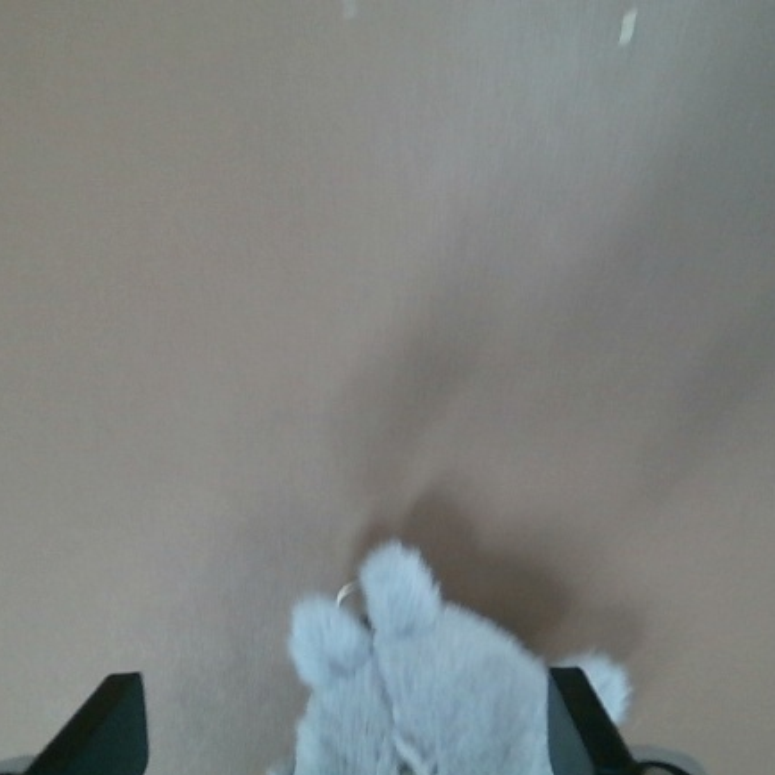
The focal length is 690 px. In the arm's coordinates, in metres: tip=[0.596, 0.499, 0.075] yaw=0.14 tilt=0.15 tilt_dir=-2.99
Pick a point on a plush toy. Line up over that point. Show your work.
Plush toy: pixel (418, 759)
Spot straight below the gripper: (376, 616)
Gap right in the image ≈ 0.015 m
Gap up in the image ≈ -0.029 m
Image right, in the arm's axes = (cos(yaw), sin(yaw)) = (cos(0.14), sin(0.14)) = (0.990, 0.140)
Image up, in the arm's axes = (-sin(yaw), cos(yaw)) = (-0.140, 0.990)
Move = gap right × image right + gap up × image up = 0.015 × (0.990, 0.140) + (-0.029) × (-0.140, 0.990) = (0.019, -0.027) m
Goal = tip + move = (0.596, 0.499) + (0.019, -0.027) = (0.615, 0.472) m
Distance to move = √(0.019² + (-0.027)²) = 0.033 m
Lined up already (within 0.02 m)? 0.033 ≥ 0.02, so no
